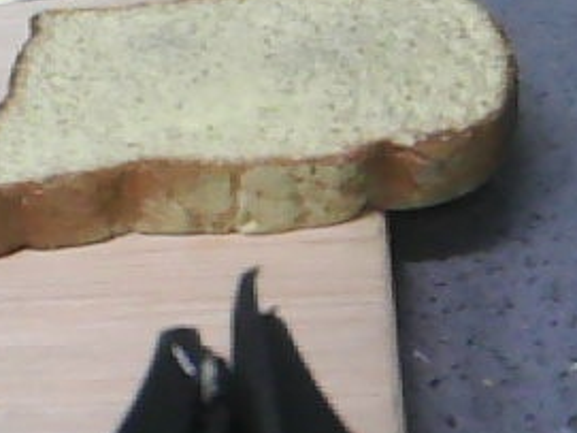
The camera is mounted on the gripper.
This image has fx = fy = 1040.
**Question:** Give me the range from the camera to the spot at column 424, row 429. A rough figure will do.
**Answer:** approx. 22 centimeters

**Question:** Can you tell how far the spot at column 137, row 265 is from the camera? A rough figure will do.
**Answer:** approx. 25 centimeters

**Question:** What depth does the camera see the spot at column 382, row 423 at? A rough figure will do.
**Answer:** approx. 20 centimeters

**Question:** Give the depth of the spot at column 429, row 431 relative to the camera. A rough figure will do.
**Answer:** approx. 22 centimeters

**Question:** Which sits closer to the camera, the spot at column 69, row 233 or the spot at column 175, row 387, in this frame?
**Answer:** the spot at column 175, row 387

**Question:** What's the distance from my viewpoint to the spot at column 541, row 254? A rough figure will do.
**Answer:** approx. 26 centimeters

